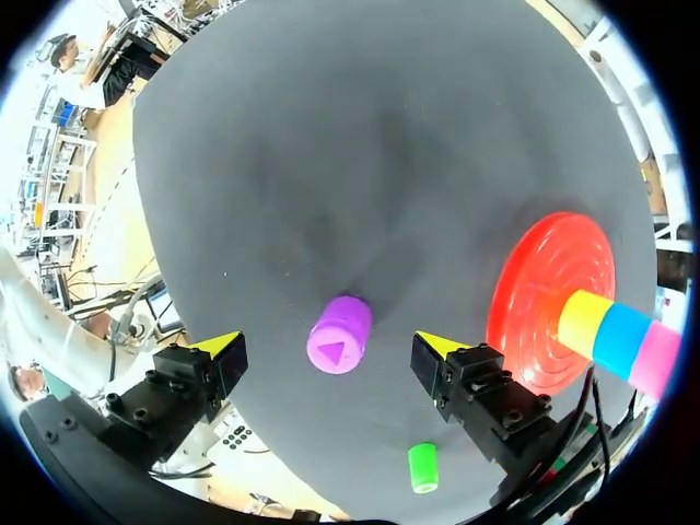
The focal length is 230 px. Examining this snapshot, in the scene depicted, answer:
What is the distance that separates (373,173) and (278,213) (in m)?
0.076

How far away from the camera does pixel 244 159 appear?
172mm

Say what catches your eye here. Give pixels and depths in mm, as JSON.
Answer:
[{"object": "dark desk", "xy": [361, 164], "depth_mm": 154}, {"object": "purple plastic cylinder", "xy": [340, 336], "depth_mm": 111}]

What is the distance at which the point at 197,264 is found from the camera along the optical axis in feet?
0.620

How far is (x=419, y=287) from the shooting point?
5.98 inches

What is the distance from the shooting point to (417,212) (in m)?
0.149

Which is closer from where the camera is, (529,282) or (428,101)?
(529,282)

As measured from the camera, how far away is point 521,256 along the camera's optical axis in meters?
0.126

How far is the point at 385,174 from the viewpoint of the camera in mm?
151

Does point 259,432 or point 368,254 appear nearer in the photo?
point 368,254

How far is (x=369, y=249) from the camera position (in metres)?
0.157

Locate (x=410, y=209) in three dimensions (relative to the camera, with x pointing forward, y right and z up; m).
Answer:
(0.150, 0.050, 0.031)

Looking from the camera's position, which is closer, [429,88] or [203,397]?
[203,397]

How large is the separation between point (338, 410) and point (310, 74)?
296mm

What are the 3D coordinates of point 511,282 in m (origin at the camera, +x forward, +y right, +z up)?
(0.127, 0.122, -0.019)

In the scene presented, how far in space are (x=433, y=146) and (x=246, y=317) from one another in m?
0.200

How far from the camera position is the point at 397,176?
0.491ft

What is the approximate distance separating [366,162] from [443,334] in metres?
0.136
